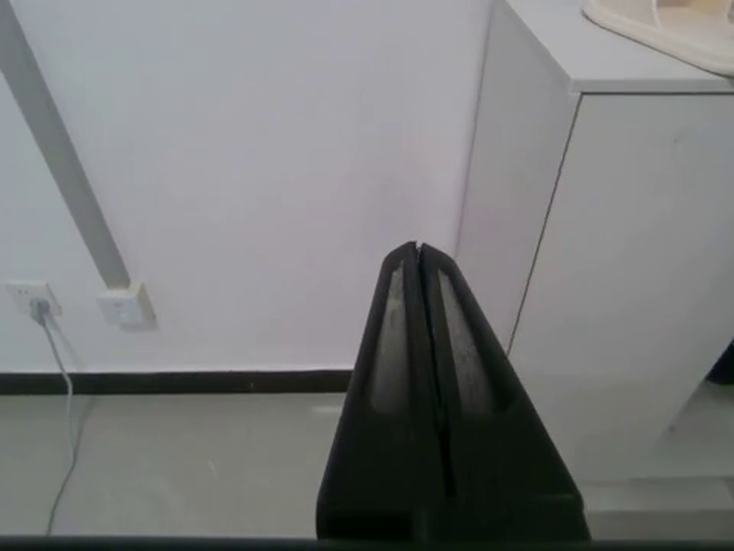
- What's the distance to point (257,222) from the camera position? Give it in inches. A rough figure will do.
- 31 inches
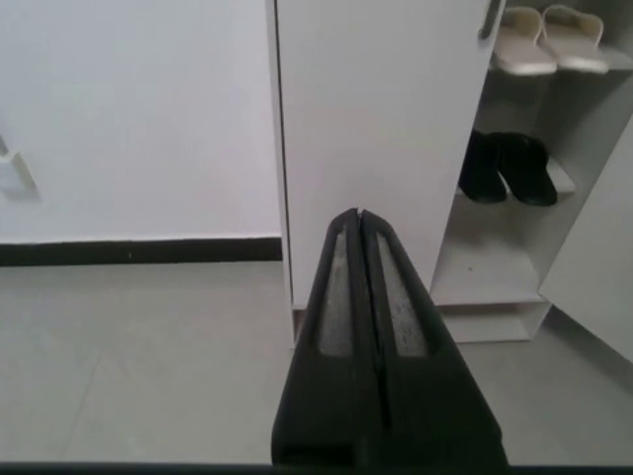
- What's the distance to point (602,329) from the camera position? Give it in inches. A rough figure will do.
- 30 inches
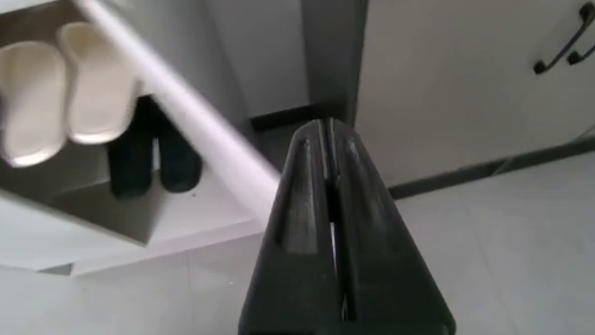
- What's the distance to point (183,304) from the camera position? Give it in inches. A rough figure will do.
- 39 inches
